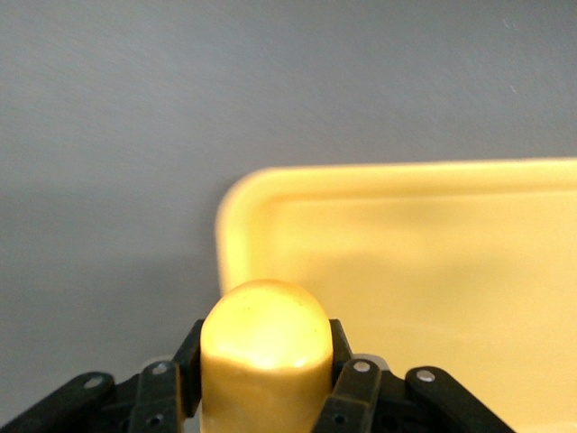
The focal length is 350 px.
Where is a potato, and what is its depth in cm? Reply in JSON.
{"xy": [265, 347], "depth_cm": 12.4}
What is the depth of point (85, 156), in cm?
21.9
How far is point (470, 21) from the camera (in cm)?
21.0
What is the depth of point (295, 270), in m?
0.240
